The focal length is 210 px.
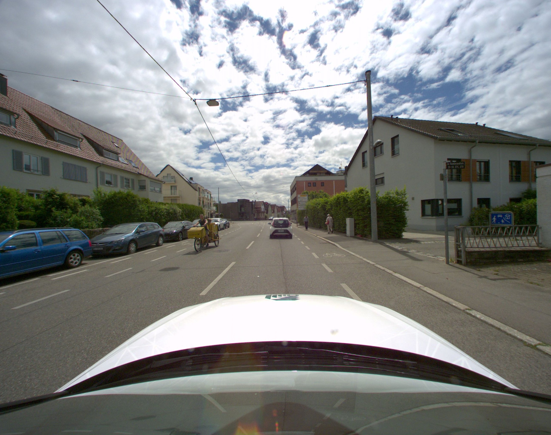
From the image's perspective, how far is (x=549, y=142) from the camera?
54.5 ft

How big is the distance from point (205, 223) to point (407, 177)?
1593 centimetres

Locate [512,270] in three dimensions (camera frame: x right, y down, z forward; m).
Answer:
(5.65, 1.30, 4.99)

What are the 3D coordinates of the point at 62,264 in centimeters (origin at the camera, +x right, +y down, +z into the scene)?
(-724, 159, 689)

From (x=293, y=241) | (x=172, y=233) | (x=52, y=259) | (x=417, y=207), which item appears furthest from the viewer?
(x=417, y=207)

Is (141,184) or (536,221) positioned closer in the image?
(536,221)

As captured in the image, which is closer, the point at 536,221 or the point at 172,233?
the point at 536,221

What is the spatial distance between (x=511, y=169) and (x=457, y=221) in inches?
265

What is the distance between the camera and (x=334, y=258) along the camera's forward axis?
7478mm

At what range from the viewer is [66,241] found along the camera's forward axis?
23.1ft

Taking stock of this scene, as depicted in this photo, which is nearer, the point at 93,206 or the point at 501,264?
the point at 501,264

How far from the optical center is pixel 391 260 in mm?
6765

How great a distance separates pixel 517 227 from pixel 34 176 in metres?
28.9

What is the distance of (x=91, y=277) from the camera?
584 cm

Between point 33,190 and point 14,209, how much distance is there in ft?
37.8

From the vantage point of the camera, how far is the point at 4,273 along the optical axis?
17.7 ft

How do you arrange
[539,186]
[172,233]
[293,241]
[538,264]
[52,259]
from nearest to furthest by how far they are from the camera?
[538,264], [539,186], [52,259], [293,241], [172,233]

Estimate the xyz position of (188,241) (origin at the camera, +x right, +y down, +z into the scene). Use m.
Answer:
(-6.61, 1.79, 15.02)

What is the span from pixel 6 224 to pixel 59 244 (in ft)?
14.0

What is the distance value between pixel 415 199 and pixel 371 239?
25.5ft

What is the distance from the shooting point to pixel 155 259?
826 cm

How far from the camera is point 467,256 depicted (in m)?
5.75

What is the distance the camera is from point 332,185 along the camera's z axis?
155ft
